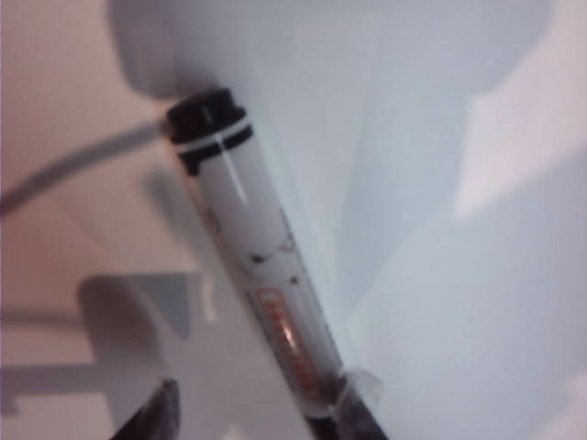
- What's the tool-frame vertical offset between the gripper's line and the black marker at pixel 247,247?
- 2.8 centimetres up
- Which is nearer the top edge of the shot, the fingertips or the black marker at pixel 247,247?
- the black marker at pixel 247,247
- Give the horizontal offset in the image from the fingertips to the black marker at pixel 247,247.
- 0.3 centimetres to the left
